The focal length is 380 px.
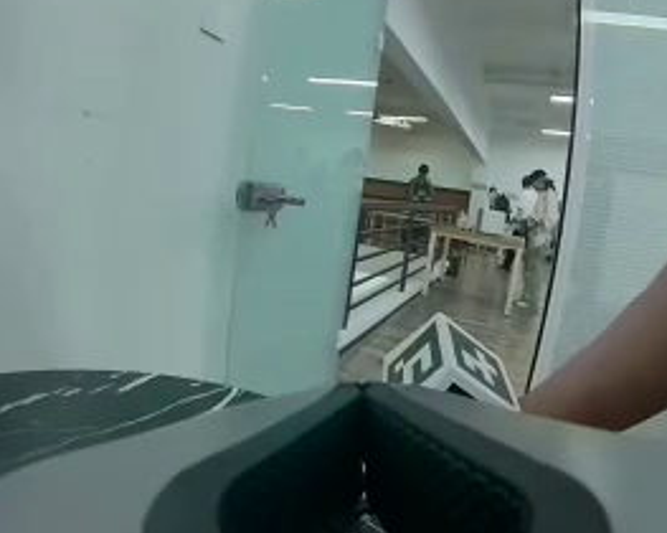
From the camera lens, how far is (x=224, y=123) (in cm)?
98.1

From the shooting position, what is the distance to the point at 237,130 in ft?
3.374

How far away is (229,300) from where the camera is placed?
116.7cm

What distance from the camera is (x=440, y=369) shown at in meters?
0.214

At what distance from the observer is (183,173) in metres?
0.921

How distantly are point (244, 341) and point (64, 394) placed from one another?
75.7 cm

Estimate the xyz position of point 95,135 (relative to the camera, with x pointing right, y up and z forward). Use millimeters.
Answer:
(-503, 257, 703)

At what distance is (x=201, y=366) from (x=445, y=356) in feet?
3.418

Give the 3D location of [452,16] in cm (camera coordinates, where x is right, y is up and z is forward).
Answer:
(74.1, 155.1, 200.0)

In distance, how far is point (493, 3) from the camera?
175.4 cm

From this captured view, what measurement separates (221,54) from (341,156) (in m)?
0.711

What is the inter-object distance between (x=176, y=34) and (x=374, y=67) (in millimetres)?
1060

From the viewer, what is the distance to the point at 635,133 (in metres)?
1.151

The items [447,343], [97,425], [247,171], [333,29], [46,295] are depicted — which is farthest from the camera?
[333,29]

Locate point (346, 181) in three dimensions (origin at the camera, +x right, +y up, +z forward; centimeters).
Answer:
(5.2, 36.1, 159.8)

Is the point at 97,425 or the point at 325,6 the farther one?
the point at 325,6

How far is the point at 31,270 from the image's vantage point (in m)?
0.661

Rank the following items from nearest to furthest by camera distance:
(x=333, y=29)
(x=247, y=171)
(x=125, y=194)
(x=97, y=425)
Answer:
1. (x=97, y=425)
2. (x=125, y=194)
3. (x=247, y=171)
4. (x=333, y=29)

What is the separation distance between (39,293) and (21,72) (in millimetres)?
426

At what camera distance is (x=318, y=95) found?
1.290 m

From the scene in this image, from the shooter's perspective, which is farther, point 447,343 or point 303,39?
point 303,39

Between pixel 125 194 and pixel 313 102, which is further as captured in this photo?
pixel 313 102

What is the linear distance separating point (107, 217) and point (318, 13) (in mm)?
979
